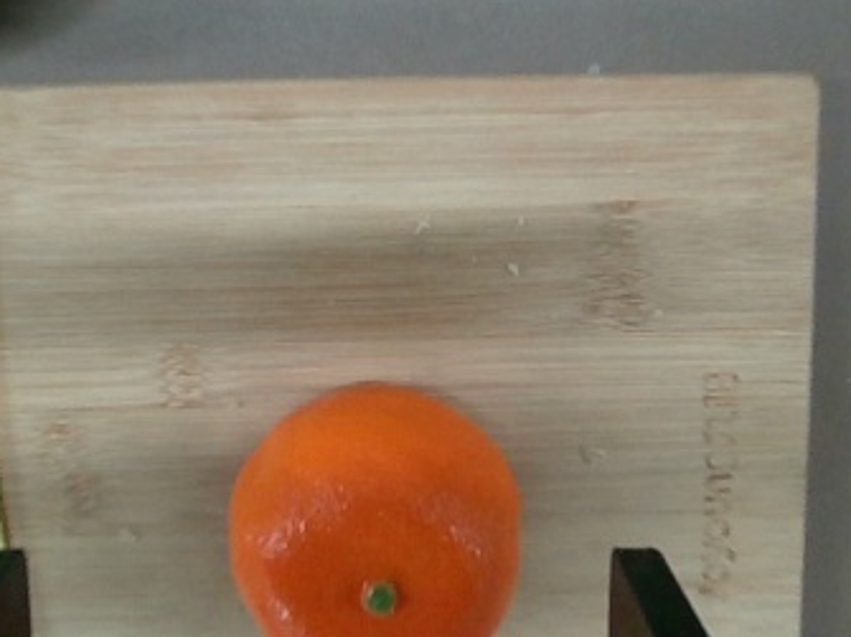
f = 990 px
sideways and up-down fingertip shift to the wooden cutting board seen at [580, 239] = Right 0.065m, up 0.041m.
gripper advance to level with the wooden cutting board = 0.115m.
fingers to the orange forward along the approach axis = 0.061m.
